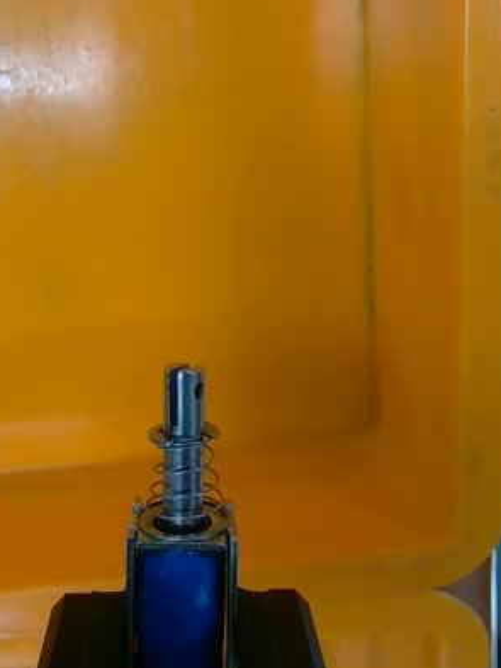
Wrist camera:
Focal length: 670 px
> What's the distance to the spot at pixel column 396, row 158 from the camera position? Use meters.
0.221 m
> Estimate how far the spot at pixel column 396, row 158 lies from the spot at pixel column 209, row 124 in the physical scene. Use meters.
0.064 m
> Not the pixel distance, the real one: how far is the spot at pixel column 292, row 294 from the spot at pixel column 299, row 89? Use meters.
0.073 m
> which one closer to camera, the spot at pixel column 292, row 294 or the spot at pixel column 399, row 4?
the spot at pixel column 399, row 4
> From the spot at pixel column 140, row 439, how far is the spot at pixel column 106, row 350? Use meters.
0.038 m
> Checking: how far is the spot at pixel column 106, row 350 from my camera right now? Use meters.
0.247 m
